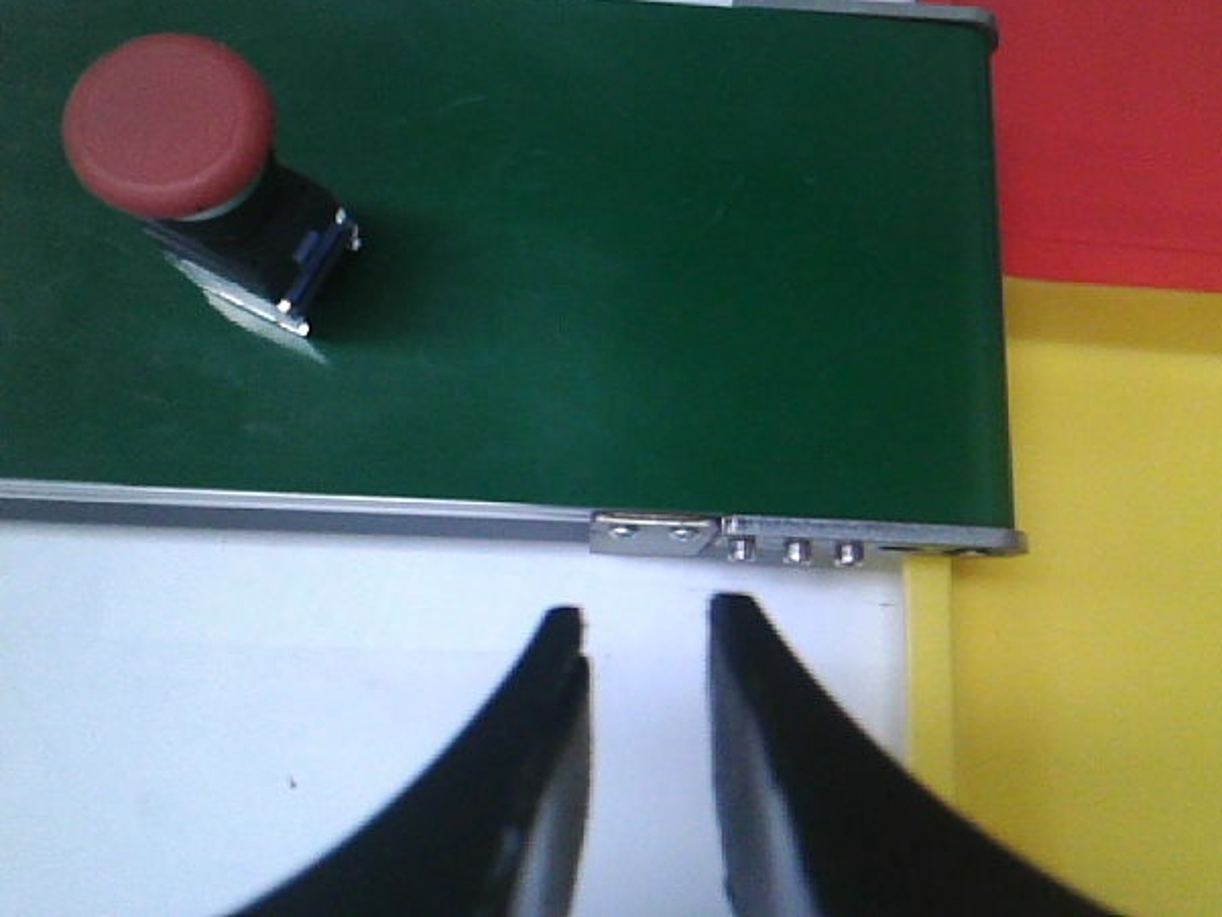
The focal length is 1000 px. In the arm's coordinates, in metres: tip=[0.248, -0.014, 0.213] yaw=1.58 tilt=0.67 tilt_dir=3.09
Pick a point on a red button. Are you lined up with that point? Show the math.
Red button: pixel (169, 118)
Where the gripper would land if lowered straight down: (638, 712)
Gap right in the picture ≈ -0.086 m
Gap up in the picture ≈ 0.103 m
Picture right, in the arm's axes = (cos(yaw), sin(yaw)) = (cos(1.58), sin(1.58)) = (-0.009, 1.000)
Picture up, in the arm's axes = (-sin(yaw), cos(yaw)) = (-1.000, -0.009)
Move = gap right · picture right + gap up · picture up = -0.086 · (-0.009, 1.000) + 0.103 · (-1.000, -0.009) = (-0.102, -0.087) m
Target = tip + move = (0.248, -0.014) + (-0.102, -0.087) = (0.146, -0.101) m
Distance to move = √((-0.102)² + (-0.087)²) = 0.134 m
Lined up (within 0.02 m)? 0.134 ≥ 0.02, so no
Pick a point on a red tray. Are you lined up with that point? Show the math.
Red tray: pixel (1149, 53)
Where the gripper would land if lowered straight down: (638, 712)
Gap right in the picture ≈ 0.194 m
Gap up in the picture ≈ 0.231 m
Picture right, in the arm's axes = (cos(yaw), sin(yaw)) = (cos(1.58), sin(1.58)) = (-0.009, 1.000)
Picture up, in the arm's axes = (-sin(yaw), cos(yaw)) = (-1.000, -0.009)
Move = gap right · picture right + gap up · picture up = 0.194 · (-0.009, 1.000) + 0.231 · (-1.000, -0.009) = (-0.233, 0.192) m
Target = tip + move = (0.248, -0.014) + (-0.233, 0.192) = (0.015, 0.178) m
Distance to move = √((-0.233)² + 0.192²) = 0.302 m
Lined up (within 0.02 m)? 0.302 ≥ 0.02, so no
